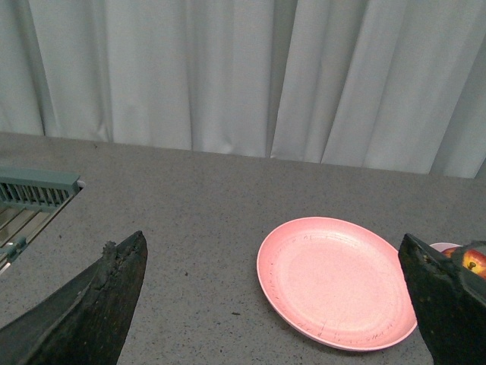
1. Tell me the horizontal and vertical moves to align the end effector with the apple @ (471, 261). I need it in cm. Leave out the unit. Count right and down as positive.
29.4, 21.8
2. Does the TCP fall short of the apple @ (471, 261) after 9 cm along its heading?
Yes.
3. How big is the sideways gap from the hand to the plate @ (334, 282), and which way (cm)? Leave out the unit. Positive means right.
12.3
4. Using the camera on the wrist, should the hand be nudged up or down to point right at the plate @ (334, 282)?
down
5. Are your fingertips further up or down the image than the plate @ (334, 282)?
Up.
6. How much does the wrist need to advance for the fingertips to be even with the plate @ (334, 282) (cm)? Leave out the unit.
22.9
